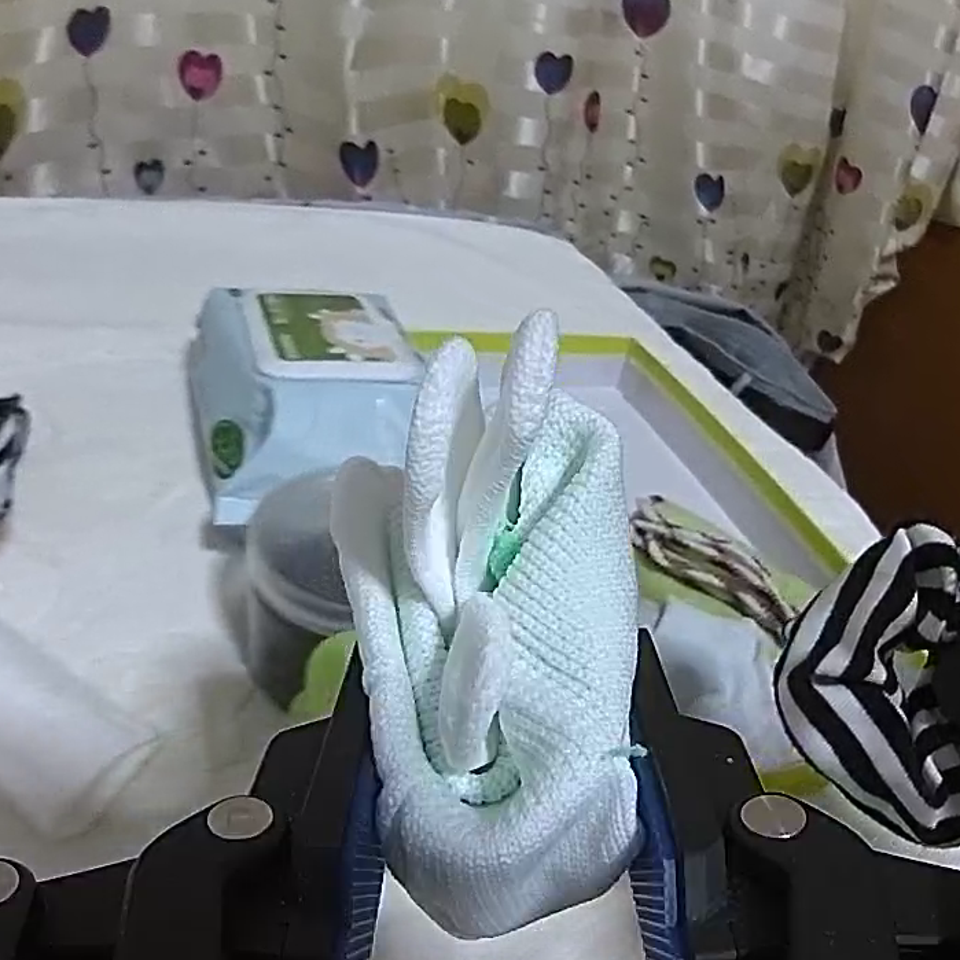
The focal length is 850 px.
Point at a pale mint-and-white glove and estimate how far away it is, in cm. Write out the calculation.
Location: (486, 566)
Endpoints: (359, 647), (636, 605)
Size in pixels = √((636 − 359)² + (647 − 605)²) = 280 px
Physical size ≈ 3.3 cm
Depth = focal length × physical size / size in pixels = 850 × 3.3 / 280 = 10.0 cm
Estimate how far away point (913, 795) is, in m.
0.147
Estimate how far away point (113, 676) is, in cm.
25.3
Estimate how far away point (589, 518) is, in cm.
9.9
